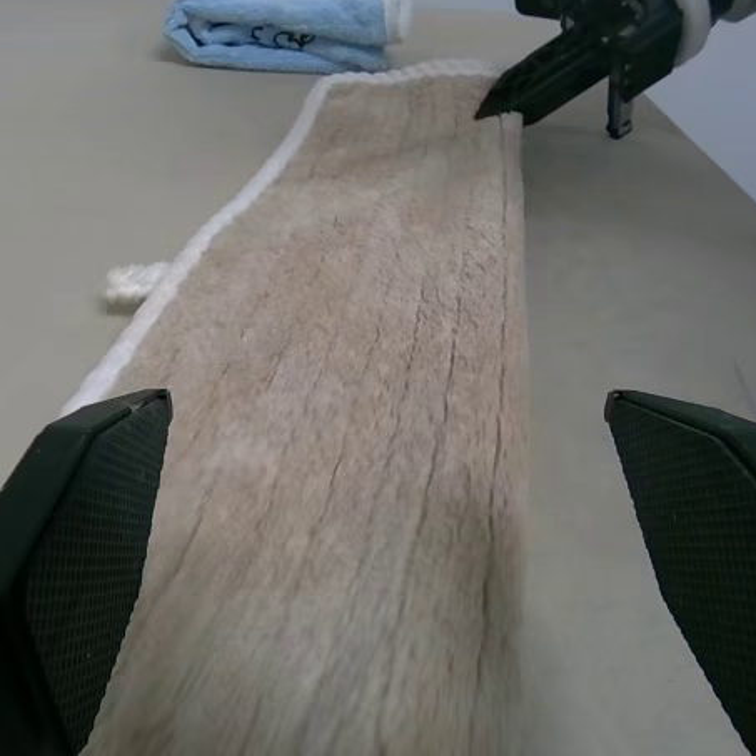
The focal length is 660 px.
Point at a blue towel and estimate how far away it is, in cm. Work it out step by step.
Pixel: (266, 17)
Edges: (165, 21), (407, 15)
Apparent size = √((407 - 165)² + (21 - 15)²) = 242 px
Actual size ≈ 16.0 cm
Distance from the camera = focal length · actual size / apparent size = 660 · 16.0 / 242 = 43.6 cm
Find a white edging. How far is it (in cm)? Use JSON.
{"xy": [99, 381], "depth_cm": 17.3}
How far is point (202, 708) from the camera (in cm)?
10.2
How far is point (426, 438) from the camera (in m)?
0.155
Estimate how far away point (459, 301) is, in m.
0.212
